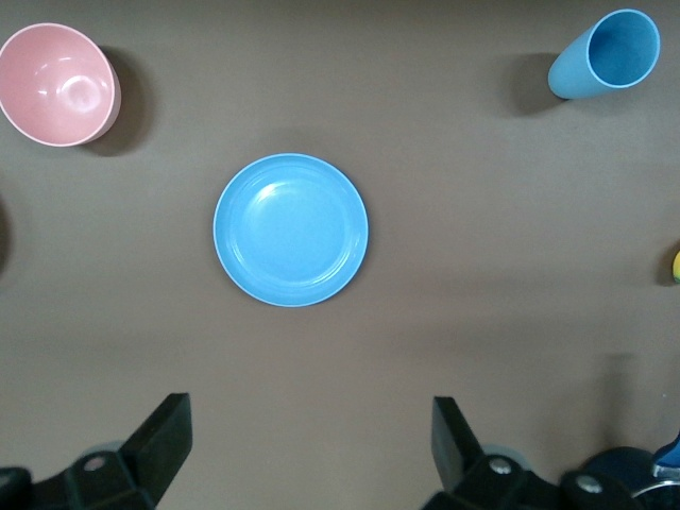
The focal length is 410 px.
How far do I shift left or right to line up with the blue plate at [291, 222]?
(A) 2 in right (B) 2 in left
(B) 2 in left
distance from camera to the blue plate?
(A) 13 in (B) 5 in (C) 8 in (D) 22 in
(D) 22 in
